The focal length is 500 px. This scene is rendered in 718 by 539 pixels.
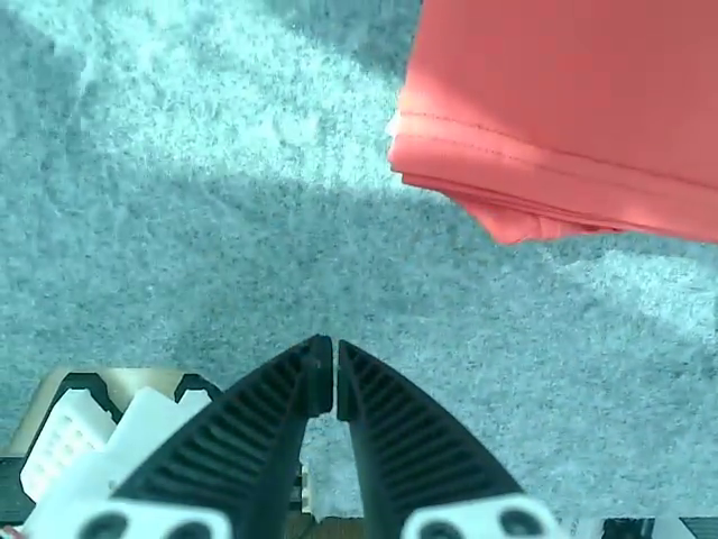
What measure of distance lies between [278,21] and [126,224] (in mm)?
105

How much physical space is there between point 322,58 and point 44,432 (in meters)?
0.210

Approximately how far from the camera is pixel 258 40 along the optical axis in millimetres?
195

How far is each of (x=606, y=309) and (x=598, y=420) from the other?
0.066m

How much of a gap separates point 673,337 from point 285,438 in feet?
0.744

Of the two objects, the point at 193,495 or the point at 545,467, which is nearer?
the point at 193,495

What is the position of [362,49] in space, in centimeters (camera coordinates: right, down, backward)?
(-0.3, -8.6, -19.9)

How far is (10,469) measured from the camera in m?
0.257

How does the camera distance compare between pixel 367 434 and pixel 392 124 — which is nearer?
pixel 367 434

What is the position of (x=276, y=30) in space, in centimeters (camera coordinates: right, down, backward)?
(-3.6, -9.2, -19.5)

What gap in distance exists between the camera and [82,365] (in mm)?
241

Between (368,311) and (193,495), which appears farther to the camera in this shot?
(368,311)

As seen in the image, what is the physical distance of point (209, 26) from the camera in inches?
7.59

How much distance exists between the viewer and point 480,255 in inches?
9.13

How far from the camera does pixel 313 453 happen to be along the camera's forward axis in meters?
0.267

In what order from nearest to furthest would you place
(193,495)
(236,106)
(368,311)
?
(193,495) < (236,106) < (368,311)

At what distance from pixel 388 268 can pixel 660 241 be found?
12.6 cm

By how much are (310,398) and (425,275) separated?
125 mm

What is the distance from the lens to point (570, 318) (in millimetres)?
246

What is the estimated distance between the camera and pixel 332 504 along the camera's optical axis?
280 millimetres

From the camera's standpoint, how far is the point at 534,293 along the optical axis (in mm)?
240

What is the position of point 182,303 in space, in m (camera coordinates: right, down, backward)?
(-0.086, 0.015, -0.232)

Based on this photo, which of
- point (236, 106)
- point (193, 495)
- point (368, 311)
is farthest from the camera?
point (368, 311)
